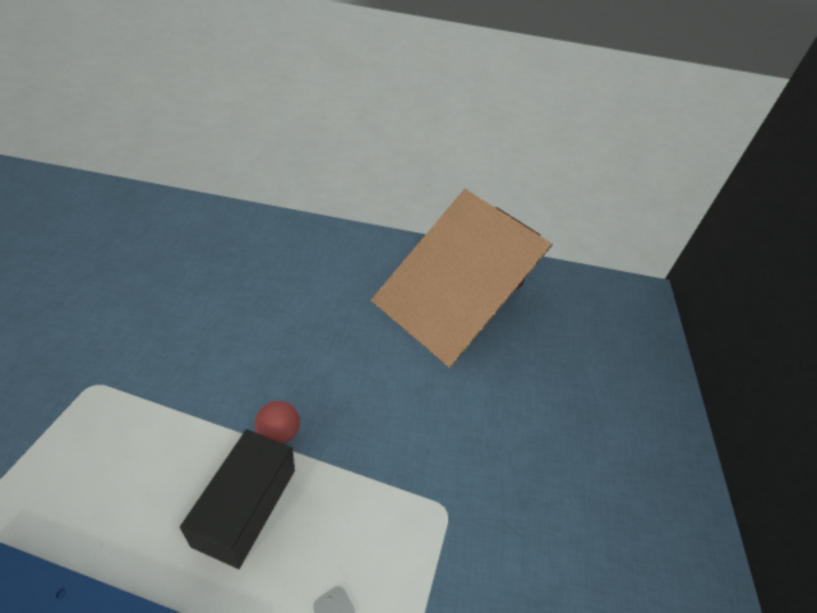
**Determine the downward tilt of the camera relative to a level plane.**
46°

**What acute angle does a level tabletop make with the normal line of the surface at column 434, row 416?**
90°

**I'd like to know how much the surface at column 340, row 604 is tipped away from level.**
0°

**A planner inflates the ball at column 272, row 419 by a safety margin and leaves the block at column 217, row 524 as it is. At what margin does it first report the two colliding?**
0.7 centimetres

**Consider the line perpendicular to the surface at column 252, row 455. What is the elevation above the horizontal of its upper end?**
90°

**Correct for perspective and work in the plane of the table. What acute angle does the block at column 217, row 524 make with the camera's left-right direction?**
70°

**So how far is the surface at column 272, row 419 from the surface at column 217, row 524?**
9.6 centimetres

